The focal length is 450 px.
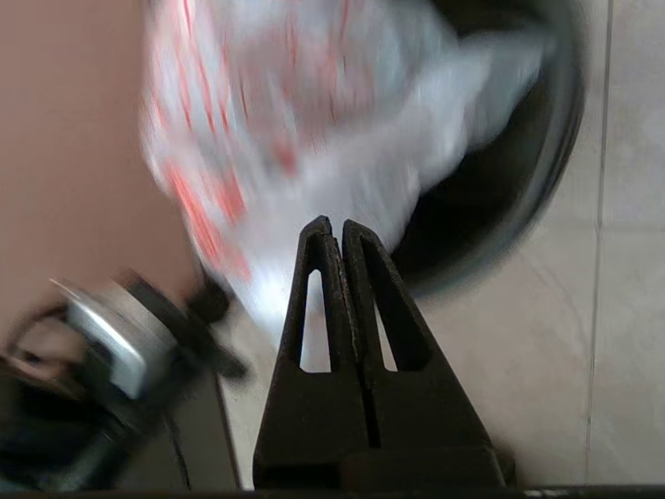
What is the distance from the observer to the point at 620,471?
0.491 meters

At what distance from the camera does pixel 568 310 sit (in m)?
0.475

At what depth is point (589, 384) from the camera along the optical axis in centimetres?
48.4

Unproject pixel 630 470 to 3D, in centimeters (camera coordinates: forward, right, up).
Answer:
(48.5, 31.1, -23.2)

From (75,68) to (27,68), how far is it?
6.4cm

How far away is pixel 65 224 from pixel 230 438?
60.7 centimetres

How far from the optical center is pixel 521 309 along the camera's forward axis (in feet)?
1.656

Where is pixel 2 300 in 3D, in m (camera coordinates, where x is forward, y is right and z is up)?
(0.580, -0.450, -0.069)

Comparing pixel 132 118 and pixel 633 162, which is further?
pixel 132 118

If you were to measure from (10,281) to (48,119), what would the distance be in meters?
0.229

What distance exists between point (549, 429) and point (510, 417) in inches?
1.69

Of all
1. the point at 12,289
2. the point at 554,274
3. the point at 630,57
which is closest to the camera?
the point at 630,57

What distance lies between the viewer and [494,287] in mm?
517

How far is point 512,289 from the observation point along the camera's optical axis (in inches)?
19.85

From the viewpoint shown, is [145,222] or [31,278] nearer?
[31,278]

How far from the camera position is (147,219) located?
28.89 inches

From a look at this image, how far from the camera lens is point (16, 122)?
0.569 meters

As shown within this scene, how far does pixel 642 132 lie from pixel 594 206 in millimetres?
73

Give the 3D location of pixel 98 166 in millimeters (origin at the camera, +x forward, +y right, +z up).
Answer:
(661, -358, 126)

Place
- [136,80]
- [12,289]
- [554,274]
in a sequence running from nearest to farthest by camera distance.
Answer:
[554,274], [12,289], [136,80]

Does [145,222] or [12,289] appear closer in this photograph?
[12,289]

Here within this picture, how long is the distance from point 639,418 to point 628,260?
0.549ft

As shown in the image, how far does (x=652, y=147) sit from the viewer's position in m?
0.392
